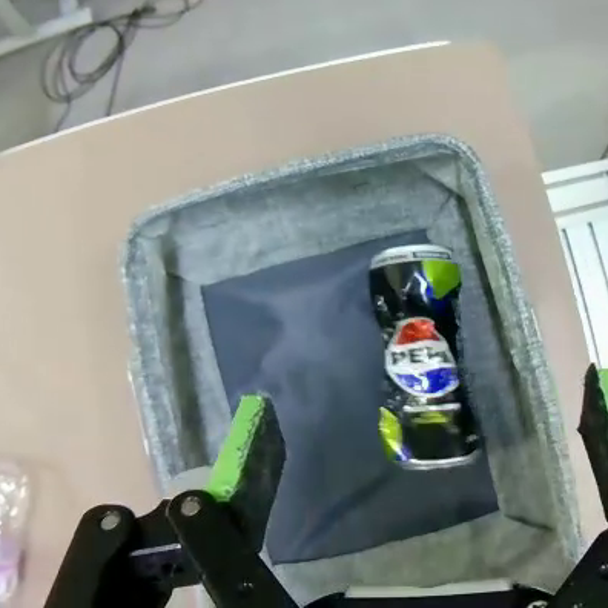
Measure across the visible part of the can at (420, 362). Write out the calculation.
Actual size ≈ 13.2 cm
Opposite edges: (407, 247), (433, 468)
Apparent size = sqrt((433 - 407)^2 + (468 - 247)^2) = 223 px
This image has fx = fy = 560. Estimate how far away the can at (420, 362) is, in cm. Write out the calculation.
Distance = focal length * actual size / apparent size = 560 * 13.2 / 223 = 33.1 cm
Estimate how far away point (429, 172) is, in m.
0.338
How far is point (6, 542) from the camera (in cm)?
34.6
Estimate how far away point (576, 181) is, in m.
0.511
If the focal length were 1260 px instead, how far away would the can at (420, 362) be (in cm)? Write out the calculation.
Distance = focal length * actual size / apparent size = 1260 * 13.2 / 223 = 74.6 cm
